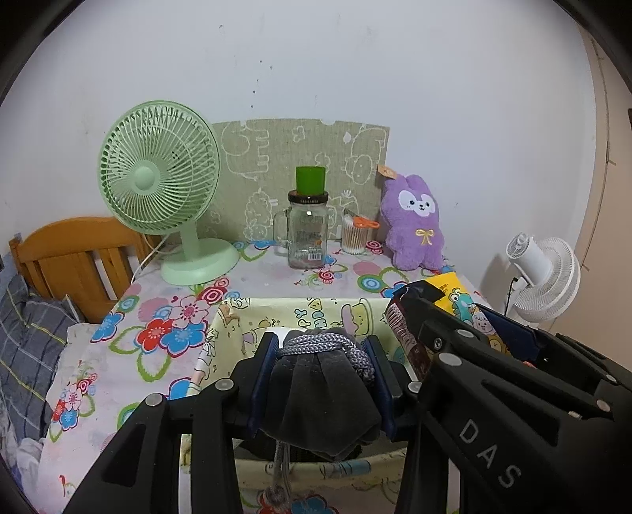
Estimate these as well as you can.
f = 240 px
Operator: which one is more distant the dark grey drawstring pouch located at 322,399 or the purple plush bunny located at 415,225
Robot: The purple plush bunny.
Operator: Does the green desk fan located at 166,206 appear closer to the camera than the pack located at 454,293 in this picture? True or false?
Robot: False.
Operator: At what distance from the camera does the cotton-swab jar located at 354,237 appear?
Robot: Roughly 50.9 cm.
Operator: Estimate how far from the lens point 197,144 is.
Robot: Roughly 26.6 cm.
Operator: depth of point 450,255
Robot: Roughly 65.6 cm.
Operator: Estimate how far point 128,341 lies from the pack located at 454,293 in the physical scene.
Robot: Roughly 40.4 cm.
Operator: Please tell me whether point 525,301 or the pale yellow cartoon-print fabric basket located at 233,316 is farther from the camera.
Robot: Point 525,301.
